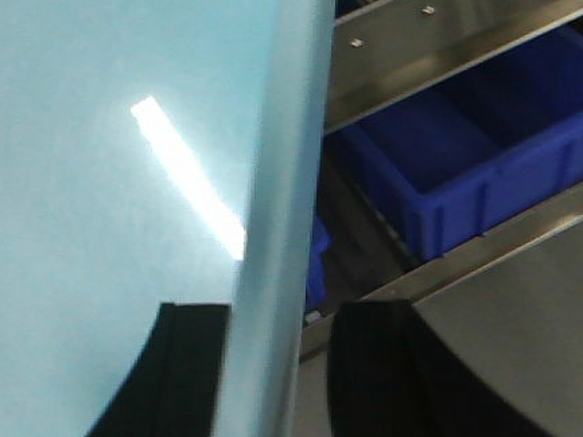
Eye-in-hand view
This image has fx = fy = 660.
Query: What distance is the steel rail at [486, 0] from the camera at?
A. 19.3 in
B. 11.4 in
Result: A. 19.3 in
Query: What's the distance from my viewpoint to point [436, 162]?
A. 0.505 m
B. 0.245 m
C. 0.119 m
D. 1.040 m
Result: D. 1.040 m
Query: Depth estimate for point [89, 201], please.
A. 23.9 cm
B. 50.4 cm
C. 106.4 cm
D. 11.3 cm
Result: A. 23.9 cm
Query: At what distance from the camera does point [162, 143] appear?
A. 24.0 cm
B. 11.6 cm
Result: A. 24.0 cm
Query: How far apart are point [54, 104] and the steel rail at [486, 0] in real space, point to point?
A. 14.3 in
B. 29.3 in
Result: A. 14.3 in
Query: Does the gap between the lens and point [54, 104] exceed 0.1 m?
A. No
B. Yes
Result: B. Yes
